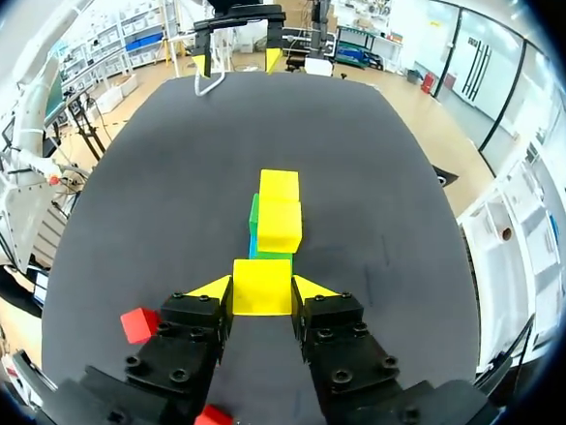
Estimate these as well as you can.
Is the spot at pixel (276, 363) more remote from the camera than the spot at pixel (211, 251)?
No
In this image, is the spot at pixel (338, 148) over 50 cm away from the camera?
No
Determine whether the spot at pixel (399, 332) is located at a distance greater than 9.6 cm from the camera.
Yes
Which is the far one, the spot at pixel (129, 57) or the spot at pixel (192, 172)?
The spot at pixel (129, 57)
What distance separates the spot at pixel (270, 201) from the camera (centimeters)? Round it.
Roughly 15 cm
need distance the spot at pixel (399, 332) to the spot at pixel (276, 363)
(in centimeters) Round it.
Roughly 14 cm
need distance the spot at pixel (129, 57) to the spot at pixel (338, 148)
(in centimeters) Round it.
Roughly 525 cm
